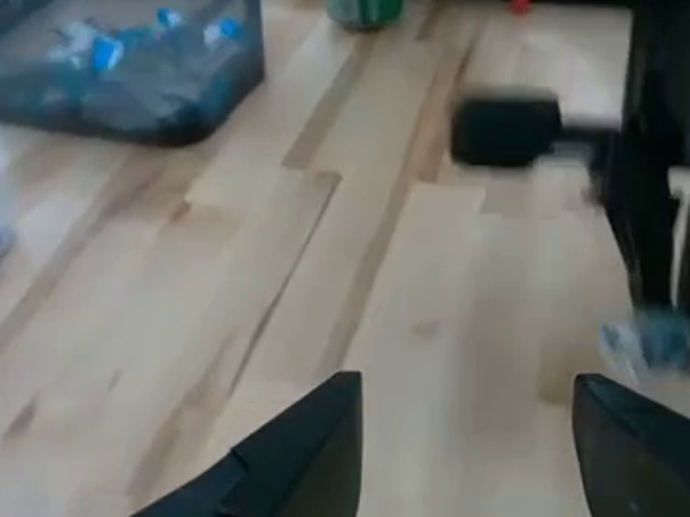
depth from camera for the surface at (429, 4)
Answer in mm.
about 570 mm
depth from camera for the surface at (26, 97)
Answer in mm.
about 454 mm
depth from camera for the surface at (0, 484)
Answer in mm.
about 264 mm
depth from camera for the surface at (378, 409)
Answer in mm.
about 270 mm
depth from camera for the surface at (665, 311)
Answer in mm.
about 234 mm
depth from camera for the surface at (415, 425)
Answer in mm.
about 262 mm
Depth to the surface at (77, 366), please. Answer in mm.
about 306 mm
